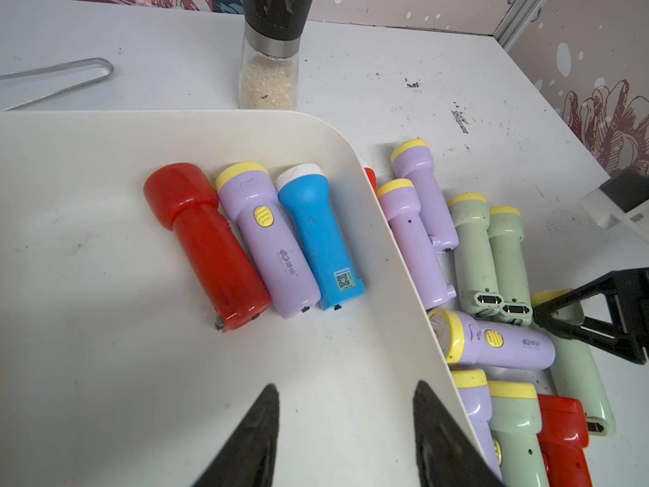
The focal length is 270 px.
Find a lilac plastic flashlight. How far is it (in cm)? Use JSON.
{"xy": [399, 201], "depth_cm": 26.7}
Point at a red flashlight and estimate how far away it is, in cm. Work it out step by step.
Location: (180, 195)
Endpoints: (164, 167), (250, 320)
Span in the image = sqrt((250 - 164)**2 + (320 - 167)**2) = 176 px
True span ~ 12.3 cm
Distance from the camera = focal length * true span / span in the image = 270 * 12.3 / 176 = 18.9 cm
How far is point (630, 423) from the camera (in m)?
0.287
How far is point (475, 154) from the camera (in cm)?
41.2
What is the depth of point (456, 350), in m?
0.215
